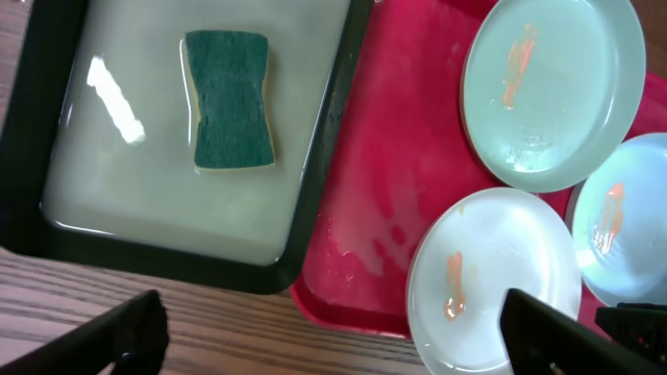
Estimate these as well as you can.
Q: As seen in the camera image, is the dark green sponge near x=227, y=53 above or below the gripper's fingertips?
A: In the camera image, the dark green sponge near x=227, y=53 is above the gripper's fingertips.
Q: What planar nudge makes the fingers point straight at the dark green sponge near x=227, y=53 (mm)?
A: Move the gripper 69 millimetres to the left and 55 millimetres up.
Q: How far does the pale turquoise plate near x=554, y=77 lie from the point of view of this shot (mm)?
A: Estimated at 313 millimetres.
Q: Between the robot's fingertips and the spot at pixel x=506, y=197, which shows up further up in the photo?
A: In the photo, the spot at pixel x=506, y=197 appears further up.
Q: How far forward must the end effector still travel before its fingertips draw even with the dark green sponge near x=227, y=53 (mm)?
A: Close to 165 millimetres.
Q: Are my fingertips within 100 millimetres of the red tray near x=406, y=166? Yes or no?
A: no
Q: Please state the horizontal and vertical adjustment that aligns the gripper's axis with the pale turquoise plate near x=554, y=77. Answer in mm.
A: The in-plane displacement from the gripper axis to the pale turquoise plate near x=554, y=77 amounts to 206 millimetres to the right and 28 millimetres up.
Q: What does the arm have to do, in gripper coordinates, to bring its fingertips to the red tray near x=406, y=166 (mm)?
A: Using the gripper's own axes, the move from the fingertips to the red tray near x=406, y=166 is 63 millimetres to the right, 39 millimetres down and 200 millimetres forward.
